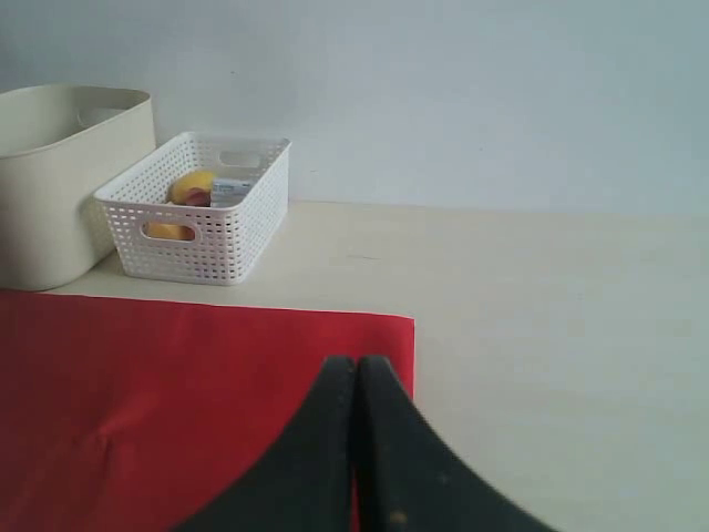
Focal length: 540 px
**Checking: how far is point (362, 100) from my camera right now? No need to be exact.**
65cm

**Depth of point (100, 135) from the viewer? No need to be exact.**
54cm

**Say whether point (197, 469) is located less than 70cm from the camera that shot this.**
Yes

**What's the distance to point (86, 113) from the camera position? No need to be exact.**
69cm

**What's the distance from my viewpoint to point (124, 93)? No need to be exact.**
67cm

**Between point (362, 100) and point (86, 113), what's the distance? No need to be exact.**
35cm

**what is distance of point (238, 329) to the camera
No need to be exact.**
46cm

